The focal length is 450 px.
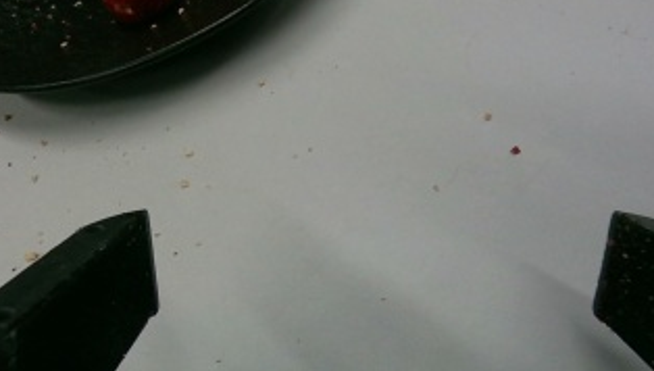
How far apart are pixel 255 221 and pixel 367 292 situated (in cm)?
4.2

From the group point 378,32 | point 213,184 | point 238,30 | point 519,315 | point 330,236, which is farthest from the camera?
point 238,30

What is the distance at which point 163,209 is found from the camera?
0.495 feet

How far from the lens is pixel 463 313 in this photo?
0.110 meters

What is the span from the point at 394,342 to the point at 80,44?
0.184 meters

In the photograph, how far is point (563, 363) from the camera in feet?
0.325

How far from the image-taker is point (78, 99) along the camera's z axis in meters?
0.197

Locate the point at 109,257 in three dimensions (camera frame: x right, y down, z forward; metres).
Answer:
(-0.035, 0.012, 0.073)

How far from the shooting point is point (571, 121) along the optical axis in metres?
0.135

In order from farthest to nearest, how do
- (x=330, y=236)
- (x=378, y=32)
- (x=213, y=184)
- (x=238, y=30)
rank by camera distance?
(x=238, y=30)
(x=378, y=32)
(x=213, y=184)
(x=330, y=236)

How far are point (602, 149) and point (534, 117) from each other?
0.070 feet

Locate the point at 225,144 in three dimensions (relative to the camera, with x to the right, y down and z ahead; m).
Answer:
(-0.036, -0.014, 0.162)

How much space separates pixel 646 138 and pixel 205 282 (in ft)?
0.436

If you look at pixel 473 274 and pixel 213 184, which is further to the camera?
pixel 213 184

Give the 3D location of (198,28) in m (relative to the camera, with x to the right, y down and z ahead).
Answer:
(-0.048, -0.059, 0.169)

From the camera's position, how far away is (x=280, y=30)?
7.63 inches

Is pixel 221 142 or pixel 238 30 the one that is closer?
pixel 221 142

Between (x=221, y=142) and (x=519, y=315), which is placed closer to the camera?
(x=519, y=315)

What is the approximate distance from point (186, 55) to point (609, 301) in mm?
180

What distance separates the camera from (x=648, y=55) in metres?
0.143

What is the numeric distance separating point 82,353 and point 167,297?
0.067 metres

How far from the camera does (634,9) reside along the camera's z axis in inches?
6.16

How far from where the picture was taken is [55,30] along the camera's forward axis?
21.4cm
